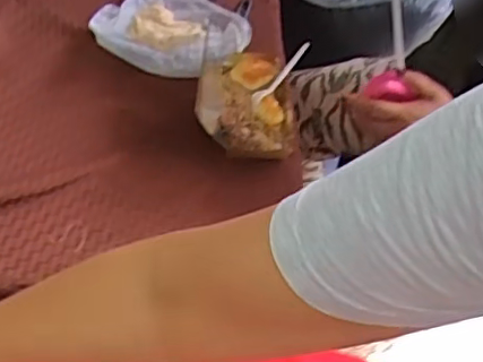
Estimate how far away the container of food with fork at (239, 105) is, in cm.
98.1
